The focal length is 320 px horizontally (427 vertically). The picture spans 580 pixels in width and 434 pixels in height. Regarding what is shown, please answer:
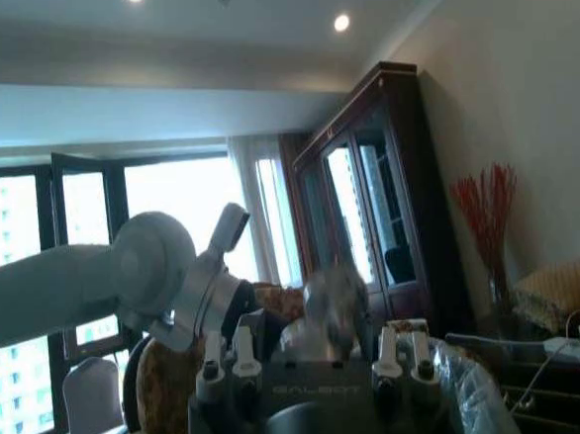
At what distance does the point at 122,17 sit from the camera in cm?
214.2

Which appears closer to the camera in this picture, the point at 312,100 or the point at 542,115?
the point at 542,115

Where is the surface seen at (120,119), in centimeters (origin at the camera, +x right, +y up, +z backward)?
(-140.1, 60.7, -263.9)

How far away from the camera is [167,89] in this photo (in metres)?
2.479

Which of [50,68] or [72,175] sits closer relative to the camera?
[50,68]

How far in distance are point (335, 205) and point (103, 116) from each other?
2.125 metres

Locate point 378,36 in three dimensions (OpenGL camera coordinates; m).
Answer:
(0.813, 1.248, -2.944)

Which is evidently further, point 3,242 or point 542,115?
point 3,242

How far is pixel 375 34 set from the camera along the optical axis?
2.915 m

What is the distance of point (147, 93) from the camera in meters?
2.443

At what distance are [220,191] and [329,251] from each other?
1305 mm

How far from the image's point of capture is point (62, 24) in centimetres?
207.1

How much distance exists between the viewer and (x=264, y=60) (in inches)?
113.66

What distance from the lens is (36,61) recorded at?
212.6cm

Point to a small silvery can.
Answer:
(330, 297)

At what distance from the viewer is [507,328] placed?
5.964 ft

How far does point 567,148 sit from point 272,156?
2.496m

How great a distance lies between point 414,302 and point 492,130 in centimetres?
108.9
